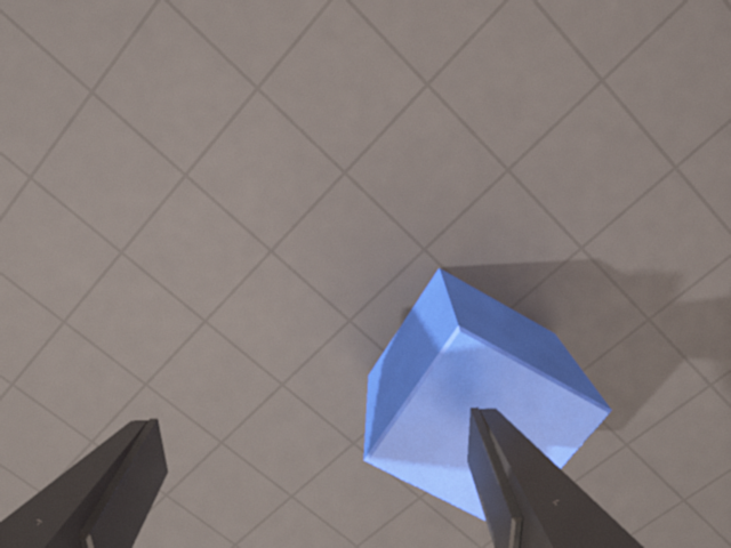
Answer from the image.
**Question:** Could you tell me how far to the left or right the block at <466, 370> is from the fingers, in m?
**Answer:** Right: 0.036 m

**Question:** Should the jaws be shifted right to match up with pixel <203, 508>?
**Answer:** No

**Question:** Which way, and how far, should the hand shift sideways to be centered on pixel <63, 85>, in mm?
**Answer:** Left: 74 mm

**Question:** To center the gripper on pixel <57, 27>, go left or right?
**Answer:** Left

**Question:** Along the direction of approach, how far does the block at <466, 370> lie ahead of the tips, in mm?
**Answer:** 7 mm

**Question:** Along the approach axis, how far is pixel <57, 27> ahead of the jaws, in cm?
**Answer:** 6.1 cm

